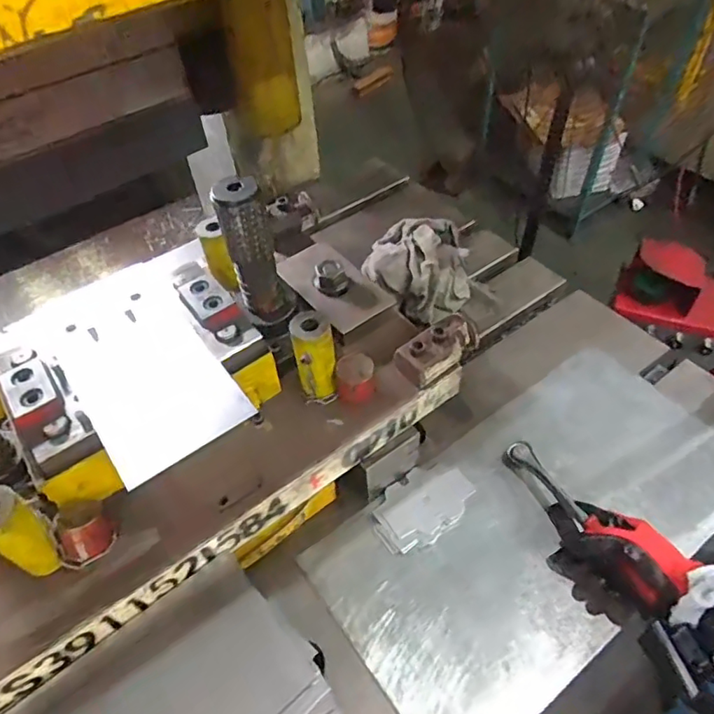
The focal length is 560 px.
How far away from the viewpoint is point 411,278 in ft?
2.716

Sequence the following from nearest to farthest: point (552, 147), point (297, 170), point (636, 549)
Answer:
point (636, 549) → point (297, 170) → point (552, 147)

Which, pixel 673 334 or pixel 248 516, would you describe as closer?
pixel 248 516

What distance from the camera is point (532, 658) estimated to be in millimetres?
545

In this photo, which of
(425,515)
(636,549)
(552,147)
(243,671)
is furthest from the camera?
(552,147)

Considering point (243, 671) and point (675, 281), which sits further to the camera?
point (675, 281)

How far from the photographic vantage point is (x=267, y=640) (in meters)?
0.480

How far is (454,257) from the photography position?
0.855 metres

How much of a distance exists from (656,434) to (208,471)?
21.52 inches

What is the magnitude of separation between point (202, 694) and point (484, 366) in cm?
52.1

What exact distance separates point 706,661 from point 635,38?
2.244 metres

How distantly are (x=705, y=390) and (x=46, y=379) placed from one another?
0.786 meters

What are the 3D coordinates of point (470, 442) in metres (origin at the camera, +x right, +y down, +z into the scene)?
(0.144, 0.109, 0.712)

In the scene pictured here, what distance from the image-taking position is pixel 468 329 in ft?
2.011

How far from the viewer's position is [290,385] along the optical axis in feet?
1.969

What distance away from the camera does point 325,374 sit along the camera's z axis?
570mm

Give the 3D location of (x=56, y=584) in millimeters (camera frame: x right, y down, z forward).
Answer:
(-264, 199, 489)

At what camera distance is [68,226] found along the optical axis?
1.842 m

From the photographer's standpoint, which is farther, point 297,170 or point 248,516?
point 297,170

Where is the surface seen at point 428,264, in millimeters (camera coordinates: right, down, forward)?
(107, -138, 829)

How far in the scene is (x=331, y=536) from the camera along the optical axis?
63.9cm

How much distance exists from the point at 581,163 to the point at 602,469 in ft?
6.897

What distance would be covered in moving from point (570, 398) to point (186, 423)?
498mm
